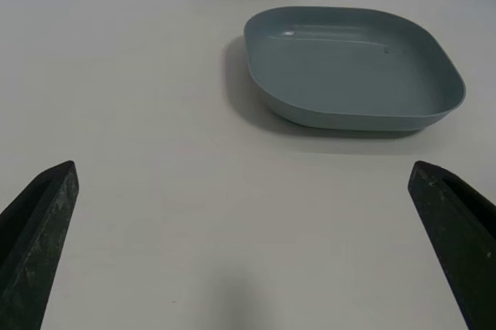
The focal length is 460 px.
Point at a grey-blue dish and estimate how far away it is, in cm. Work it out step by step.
Location: (351, 70)
Edges: (249, 66), (457, 72)
Apparent size = √((457 - 249)² + (72 - 66)²) = 208 px
Actual size ≈ 13.1 cm
Depth = focal length · actual size / apparent size = 460 · 13.1 / 208 = 29.0 cm
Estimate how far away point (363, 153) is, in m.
0.263
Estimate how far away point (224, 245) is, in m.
0.214
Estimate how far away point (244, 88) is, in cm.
30.5
